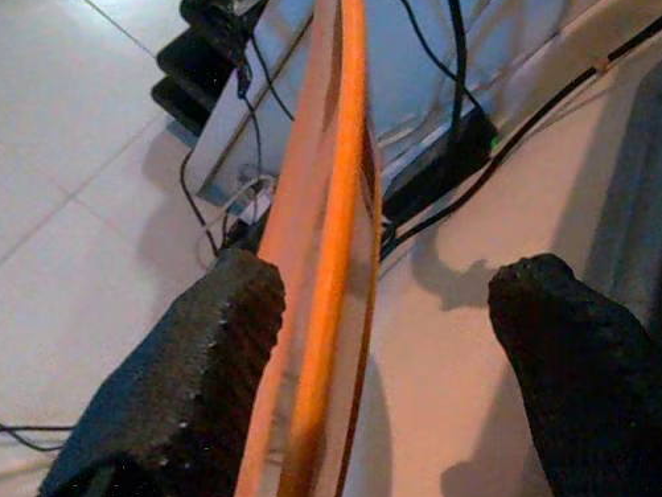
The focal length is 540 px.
the depth at point [110, 46]?
I'd estimate 34.4 inches.
depth from camera for point [656, 95]
About 11.4 inches.
If I'm looking through this camera, how far away is point [546, 458]?
3.2 inches, roughly.
Point [147, 233] is how far from point [504, 340]?
Around 30.5 inches, point to point.
Point [202, 386] is how far from the camera?
Looks like 2.6 inches.
the camera and point [509, 164] more than 34 inches apart? Reply YES or NO.
NO.
please estimate depth for point [504, 340]
It's 4.1 inches away.
How far away does point [147, 233] sit from the point where this was shot?
31.9 inches from the camera.
